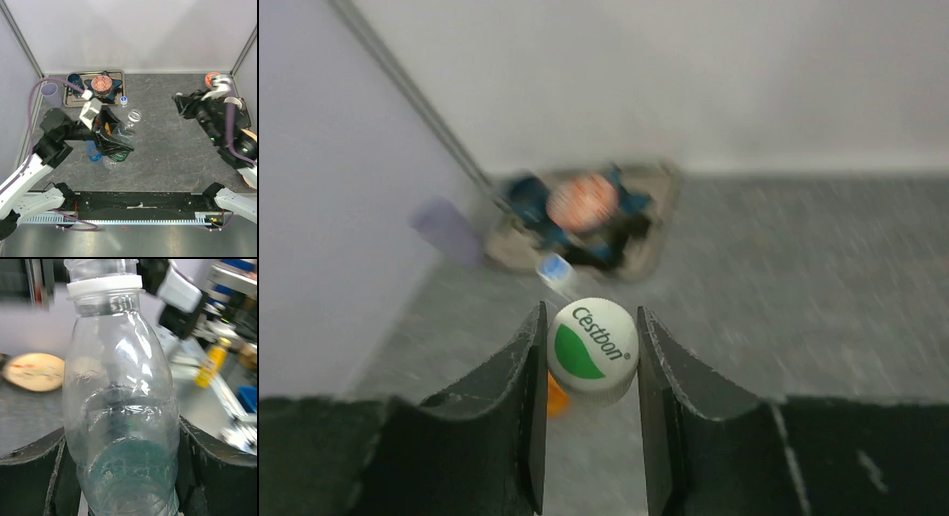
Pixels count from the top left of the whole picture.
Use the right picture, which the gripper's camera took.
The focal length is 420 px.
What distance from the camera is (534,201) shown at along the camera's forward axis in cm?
80.4

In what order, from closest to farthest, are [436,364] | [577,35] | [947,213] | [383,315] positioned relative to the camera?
[947,213]
[577,35]
[436,364]
[383,315]

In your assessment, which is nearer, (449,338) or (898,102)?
(898,102)

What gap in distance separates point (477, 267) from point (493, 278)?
5.9cm

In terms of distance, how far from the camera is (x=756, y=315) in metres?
0.550

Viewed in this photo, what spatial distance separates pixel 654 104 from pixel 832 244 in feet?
1.154

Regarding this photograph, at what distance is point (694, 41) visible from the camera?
587 mm

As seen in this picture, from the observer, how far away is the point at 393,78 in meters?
0.835

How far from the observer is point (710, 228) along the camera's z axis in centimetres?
66.5

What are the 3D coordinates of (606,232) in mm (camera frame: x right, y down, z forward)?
(8, -44, 708)

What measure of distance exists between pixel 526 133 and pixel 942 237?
0.717 m

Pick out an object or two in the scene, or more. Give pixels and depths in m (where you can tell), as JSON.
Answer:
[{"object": "white-and-green cap", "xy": [595, 344], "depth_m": 0.117}, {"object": "orange cap", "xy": [555, 398]}]

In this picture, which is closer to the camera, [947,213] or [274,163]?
[947,213]

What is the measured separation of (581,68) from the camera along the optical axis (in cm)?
69.3

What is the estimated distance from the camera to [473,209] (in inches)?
37.69

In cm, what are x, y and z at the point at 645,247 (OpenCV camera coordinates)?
(6.9, -1.8, 69.0)

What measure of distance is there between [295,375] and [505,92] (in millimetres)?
634

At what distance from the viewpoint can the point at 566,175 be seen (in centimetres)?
89.4
